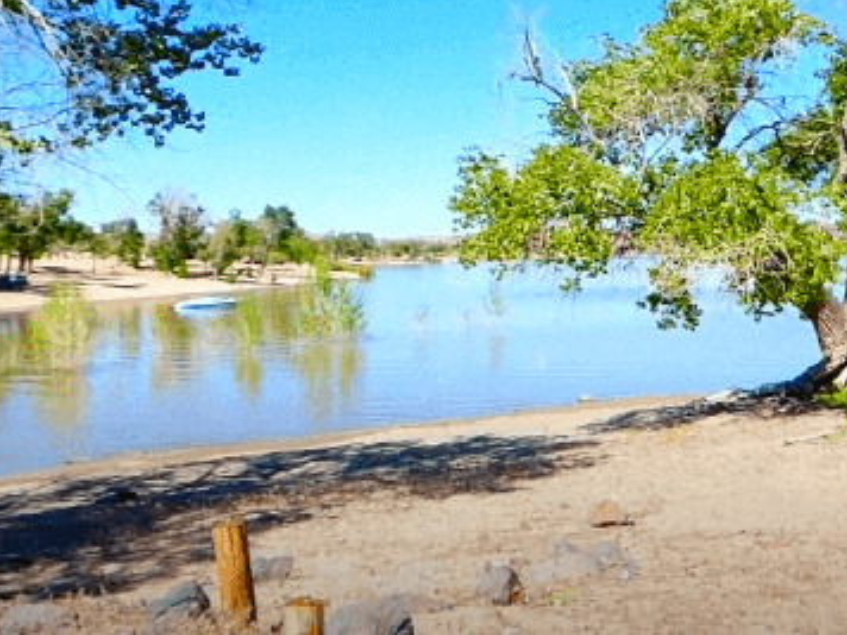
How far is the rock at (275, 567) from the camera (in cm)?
958.6
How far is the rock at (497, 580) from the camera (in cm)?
820.3
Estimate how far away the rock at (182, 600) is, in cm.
762.5
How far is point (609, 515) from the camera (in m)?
11.48
